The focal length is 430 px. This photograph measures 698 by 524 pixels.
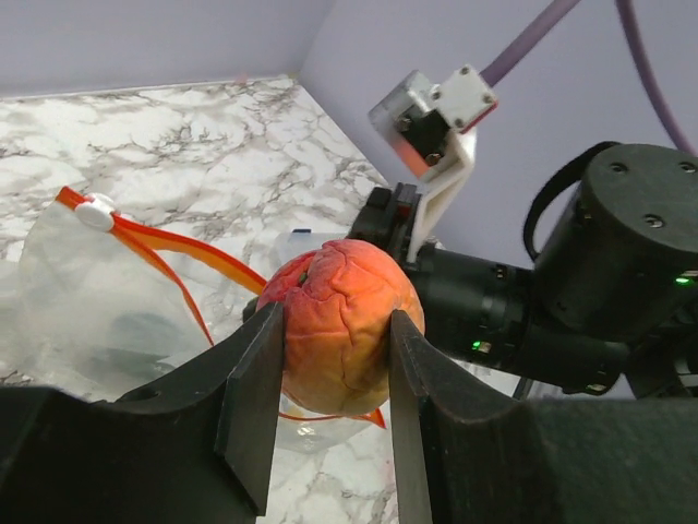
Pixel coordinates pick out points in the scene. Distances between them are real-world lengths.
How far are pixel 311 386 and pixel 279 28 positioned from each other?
762mm

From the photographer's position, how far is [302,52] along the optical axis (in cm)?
84.7

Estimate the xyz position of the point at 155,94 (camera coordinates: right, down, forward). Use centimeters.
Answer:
(-28.9, -25.4, 62.2)

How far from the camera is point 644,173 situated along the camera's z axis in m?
0.155

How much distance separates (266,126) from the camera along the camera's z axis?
2.384ft

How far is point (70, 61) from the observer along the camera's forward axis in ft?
1.702

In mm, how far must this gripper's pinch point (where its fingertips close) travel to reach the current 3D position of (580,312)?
104

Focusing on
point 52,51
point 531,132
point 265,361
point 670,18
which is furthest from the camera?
point 531,132

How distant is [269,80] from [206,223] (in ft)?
1.325

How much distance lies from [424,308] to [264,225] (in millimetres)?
427

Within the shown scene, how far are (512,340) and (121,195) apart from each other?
47.1 cm

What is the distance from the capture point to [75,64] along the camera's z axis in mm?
527

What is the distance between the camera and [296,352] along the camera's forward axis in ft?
0.467

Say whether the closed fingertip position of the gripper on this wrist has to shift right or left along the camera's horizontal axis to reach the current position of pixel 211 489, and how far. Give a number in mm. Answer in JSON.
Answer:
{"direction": "left", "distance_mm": 18}

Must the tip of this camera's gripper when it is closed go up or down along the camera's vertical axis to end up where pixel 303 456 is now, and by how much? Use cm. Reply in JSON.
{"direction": "down", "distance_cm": 18.0}

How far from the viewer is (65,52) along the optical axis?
1.661ft

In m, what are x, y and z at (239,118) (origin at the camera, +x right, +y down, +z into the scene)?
(-0.184, -0.243, 0.697)

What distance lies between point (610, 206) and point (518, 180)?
642mm

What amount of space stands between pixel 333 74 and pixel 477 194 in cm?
37.4

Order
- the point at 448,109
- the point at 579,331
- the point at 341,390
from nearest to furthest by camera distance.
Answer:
the point at 341,390 < the point at 448,109 < the point at 579,331

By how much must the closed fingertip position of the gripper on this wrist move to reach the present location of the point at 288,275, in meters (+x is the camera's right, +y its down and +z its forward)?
(-0.017, -0.016, 0.011)

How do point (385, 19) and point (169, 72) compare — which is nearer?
point (169, 72)

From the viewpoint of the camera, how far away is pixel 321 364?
0.461ft

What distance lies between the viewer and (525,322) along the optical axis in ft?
0.666

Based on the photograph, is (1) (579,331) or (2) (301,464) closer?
(1) (579,331)

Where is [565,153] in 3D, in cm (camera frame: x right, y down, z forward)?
(34.5, -18.4, 68.5)
